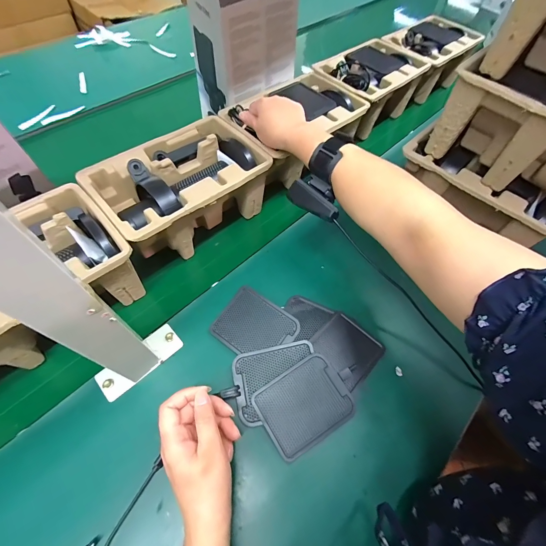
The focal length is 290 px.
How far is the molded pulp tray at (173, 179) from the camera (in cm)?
43.8
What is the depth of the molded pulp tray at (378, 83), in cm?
61.6
